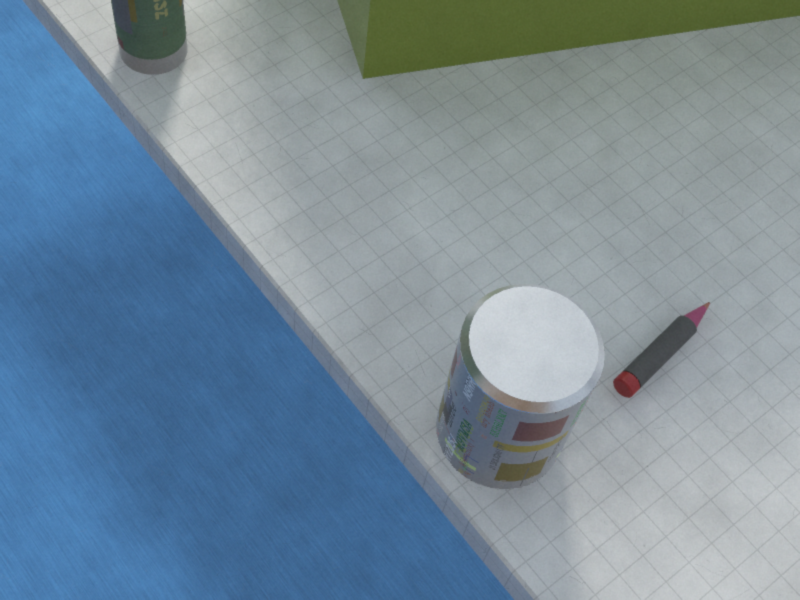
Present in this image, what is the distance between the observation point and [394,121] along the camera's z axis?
794 mm

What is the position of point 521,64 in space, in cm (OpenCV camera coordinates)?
(8.6, -16.7, 83.1)

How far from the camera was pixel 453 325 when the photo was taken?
0.717m

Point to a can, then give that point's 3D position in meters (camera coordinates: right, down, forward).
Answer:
[517,384], at (0.058, 0.042, 0.577)

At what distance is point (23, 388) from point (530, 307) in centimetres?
89.6

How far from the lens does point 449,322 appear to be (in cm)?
71.8

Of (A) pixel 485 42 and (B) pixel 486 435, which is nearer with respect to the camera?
(B) pixel 486 435

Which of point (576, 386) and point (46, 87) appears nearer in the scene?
point (576, 386)

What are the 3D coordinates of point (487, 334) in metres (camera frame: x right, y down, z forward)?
(0.044, 0.017, 0.589)

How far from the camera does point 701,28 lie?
863 millimetres

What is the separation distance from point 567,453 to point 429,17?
0.302 m

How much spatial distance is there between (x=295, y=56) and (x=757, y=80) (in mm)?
331

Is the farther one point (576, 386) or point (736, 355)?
point (736, 355)

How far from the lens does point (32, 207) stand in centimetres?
146.3

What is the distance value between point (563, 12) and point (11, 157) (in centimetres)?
92.2

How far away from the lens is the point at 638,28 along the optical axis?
843 mm

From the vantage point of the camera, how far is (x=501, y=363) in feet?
1.908

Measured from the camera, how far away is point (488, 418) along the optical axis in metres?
0.594
